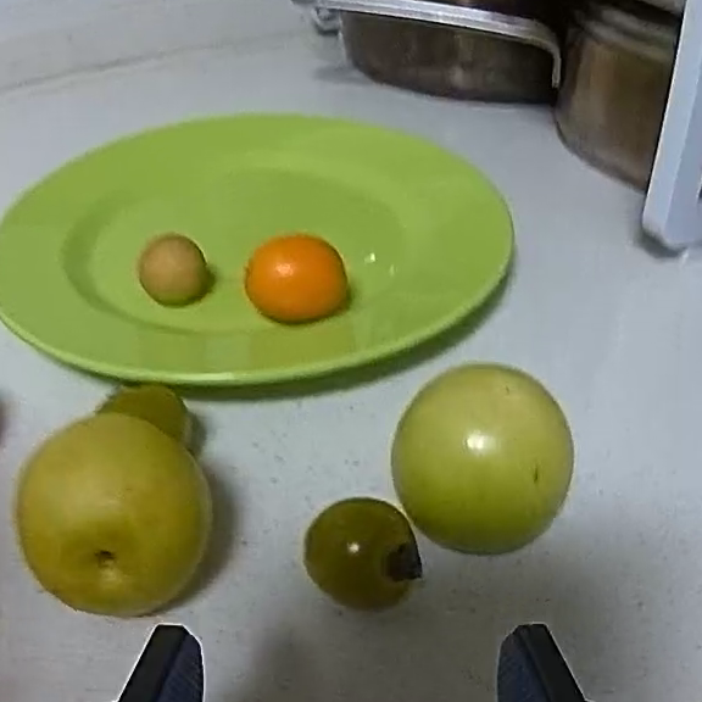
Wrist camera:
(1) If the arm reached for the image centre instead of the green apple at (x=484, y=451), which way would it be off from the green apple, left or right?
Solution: left
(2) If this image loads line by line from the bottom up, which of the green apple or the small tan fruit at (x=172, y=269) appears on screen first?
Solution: the green apple
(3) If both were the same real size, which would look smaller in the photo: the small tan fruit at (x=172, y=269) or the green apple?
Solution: the small tan fruit
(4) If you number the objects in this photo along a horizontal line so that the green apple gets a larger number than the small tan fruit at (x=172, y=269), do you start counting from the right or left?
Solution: left
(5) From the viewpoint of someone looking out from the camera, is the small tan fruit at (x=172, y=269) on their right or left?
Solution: left
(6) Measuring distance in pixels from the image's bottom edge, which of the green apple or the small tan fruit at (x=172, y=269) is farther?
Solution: the small tan fruit
